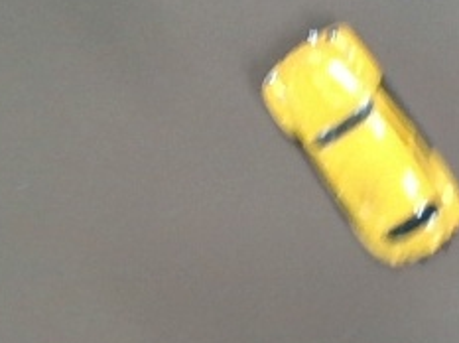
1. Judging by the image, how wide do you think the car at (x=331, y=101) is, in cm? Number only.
4
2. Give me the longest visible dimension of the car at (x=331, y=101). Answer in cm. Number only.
10
